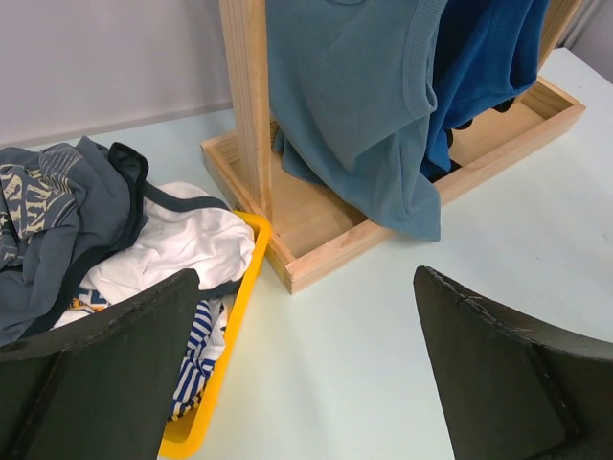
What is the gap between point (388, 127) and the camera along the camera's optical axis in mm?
338

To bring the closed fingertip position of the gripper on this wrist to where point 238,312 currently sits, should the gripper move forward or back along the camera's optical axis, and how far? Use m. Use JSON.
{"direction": "forward", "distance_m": 0.220}

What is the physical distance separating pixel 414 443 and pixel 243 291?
0.748 ft

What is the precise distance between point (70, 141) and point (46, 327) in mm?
353

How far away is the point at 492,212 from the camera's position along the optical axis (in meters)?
0.538

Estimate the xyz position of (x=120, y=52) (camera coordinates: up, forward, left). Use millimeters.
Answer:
(256, 524, 268)

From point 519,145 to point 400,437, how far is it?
43.4cm

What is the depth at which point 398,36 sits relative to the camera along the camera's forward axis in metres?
0.275

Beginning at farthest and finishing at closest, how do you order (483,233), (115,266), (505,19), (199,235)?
(483,233) > (199,235) > (115,266) > (505,19)

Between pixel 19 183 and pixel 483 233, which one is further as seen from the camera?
pixel 483 233

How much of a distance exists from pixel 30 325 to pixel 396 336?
0.366 m

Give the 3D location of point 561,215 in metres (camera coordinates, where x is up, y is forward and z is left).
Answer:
(0.026, 0.543, -0.369)

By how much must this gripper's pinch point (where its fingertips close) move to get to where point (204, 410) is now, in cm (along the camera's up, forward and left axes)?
(-13.5, 17.0, 8.9)

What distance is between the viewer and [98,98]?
0.567 meters

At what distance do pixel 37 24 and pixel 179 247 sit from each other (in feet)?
1.122

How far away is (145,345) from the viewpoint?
10.1cm

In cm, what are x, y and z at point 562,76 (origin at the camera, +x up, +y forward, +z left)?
(31.4, 74.2, -50.6)

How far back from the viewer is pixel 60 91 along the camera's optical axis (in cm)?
53.8

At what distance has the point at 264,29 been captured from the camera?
0.917ft

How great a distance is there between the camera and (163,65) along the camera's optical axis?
22.06 inches

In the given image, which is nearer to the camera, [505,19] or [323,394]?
[505,19]

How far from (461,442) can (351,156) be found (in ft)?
1.111

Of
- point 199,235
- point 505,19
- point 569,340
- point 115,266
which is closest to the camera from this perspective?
point 569,340

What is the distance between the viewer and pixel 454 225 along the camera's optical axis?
52.1 centimetres

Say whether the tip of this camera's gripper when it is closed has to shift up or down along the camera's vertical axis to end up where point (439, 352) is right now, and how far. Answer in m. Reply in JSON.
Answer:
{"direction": "down", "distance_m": 0.021}

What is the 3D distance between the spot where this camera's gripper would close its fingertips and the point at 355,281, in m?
0.323

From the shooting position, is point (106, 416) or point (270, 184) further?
point (270, 184)
